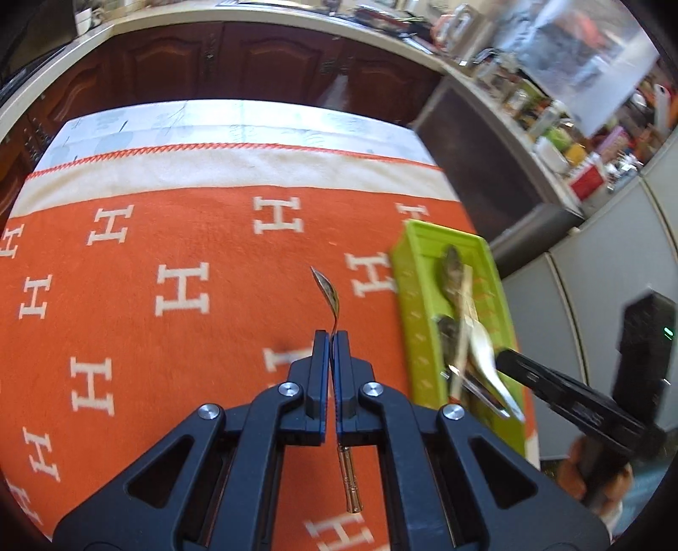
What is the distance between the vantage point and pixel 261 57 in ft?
1.89

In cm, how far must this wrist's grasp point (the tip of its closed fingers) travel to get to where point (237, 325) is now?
9.7

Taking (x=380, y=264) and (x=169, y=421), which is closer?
(x=169, y=421)

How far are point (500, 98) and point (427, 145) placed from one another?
376 mm

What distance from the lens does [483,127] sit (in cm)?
61.4

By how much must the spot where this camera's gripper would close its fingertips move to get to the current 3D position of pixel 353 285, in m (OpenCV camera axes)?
(0.020, -0.018, 0.115)

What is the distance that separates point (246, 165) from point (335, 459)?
0.30 m

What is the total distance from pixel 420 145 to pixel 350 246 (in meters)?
0.32

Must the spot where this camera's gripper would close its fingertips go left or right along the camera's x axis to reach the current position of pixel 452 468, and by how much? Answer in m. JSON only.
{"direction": "right", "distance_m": 0.028}

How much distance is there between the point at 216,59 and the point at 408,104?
2.343 feet

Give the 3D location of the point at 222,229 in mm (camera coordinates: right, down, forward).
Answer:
(-101, -35, 226)

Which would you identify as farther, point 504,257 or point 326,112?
point 504,257

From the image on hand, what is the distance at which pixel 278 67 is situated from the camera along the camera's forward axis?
0.62 meters

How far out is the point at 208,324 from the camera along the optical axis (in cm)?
18.5

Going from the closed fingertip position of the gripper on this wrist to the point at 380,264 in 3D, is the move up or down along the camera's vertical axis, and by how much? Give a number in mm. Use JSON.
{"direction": "up", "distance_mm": 38}

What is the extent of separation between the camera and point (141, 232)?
195mm

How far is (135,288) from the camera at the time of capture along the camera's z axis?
17.3cm

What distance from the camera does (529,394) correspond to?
10.00 inches

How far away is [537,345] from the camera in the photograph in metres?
0.50

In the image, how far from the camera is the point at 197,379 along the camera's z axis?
0.16 m

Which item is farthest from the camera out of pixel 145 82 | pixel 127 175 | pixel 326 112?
pixel 145 82

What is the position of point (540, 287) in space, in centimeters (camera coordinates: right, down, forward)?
(53.8, 5.1, 51.6)

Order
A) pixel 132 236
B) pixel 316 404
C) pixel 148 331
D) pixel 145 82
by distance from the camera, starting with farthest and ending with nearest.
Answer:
pixel 145 82, pixel 132 236, pixel 148 331, pixel 316 404

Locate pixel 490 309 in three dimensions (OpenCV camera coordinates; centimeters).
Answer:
(18.0, 4.8, 25.6)

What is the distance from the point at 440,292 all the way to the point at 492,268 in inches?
2.83

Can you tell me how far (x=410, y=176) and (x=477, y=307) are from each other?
0.703 ft
